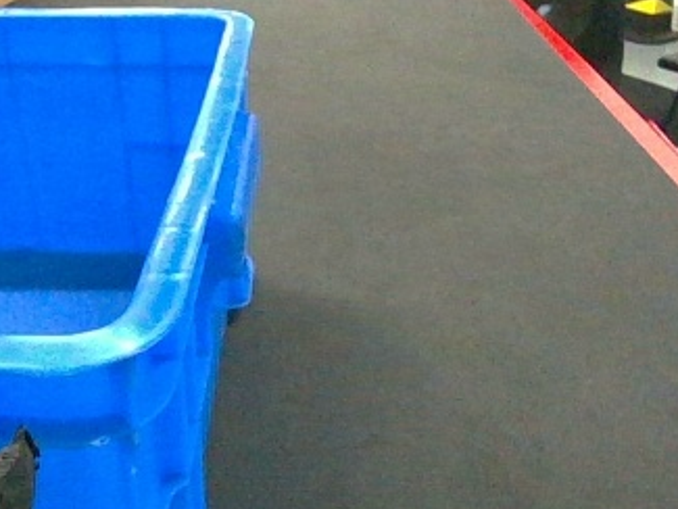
If you measured straight from the spot at (x=226, y=501) to the spot at (x=476, y=386) with a ruler, what would you get in m? Just the number.
Answer: 0.159
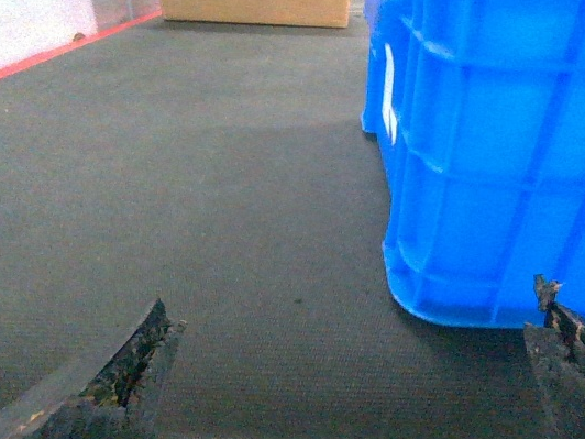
If you measured straight from the spot at (x=452, y=428) to the spot at (x=111, y=127) with a ruler, what would you get in m? Just the number.
Answer: 0.445
